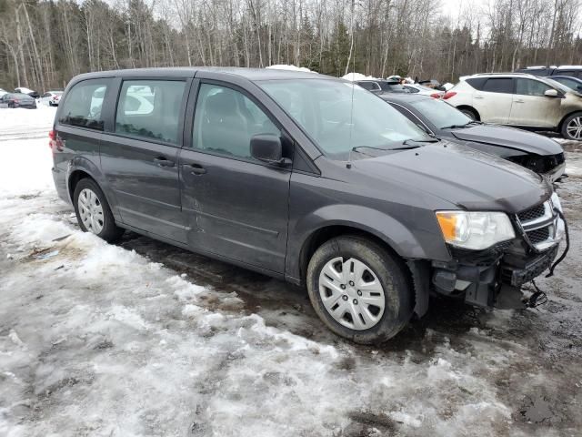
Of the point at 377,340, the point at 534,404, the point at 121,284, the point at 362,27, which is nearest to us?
the point at 534,404

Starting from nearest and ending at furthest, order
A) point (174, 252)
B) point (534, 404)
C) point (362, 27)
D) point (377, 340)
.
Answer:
point (534, 404), point (377, 340), point (174, 252), point (362, 27)

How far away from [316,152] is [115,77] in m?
2.59

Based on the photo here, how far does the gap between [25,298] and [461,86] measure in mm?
11922

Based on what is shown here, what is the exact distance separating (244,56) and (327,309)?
48.7 meters

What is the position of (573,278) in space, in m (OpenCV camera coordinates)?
(2.54, 0.54, 4.21)

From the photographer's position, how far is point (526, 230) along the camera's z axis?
9.53ft

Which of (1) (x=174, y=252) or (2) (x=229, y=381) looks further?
(1) (x=174, y=252)

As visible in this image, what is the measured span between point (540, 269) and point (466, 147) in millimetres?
1328

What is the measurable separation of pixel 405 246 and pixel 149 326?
1.91 metres

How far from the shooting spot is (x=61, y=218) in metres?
5.88

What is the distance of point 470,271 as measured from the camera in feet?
9.02

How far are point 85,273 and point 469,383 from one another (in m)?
3.33

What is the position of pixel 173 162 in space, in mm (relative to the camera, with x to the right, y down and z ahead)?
(-988, -469, 3926)

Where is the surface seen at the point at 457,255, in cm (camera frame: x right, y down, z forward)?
(97, 21, 272)

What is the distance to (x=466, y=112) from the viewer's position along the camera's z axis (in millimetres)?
12500

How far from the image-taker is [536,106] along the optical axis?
12070 millimetres

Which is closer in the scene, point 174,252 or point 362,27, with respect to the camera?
point 174,252

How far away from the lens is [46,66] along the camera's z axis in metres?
57.6

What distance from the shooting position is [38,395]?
105 inches

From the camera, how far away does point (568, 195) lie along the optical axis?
7129 mm

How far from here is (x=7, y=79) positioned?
182 ft
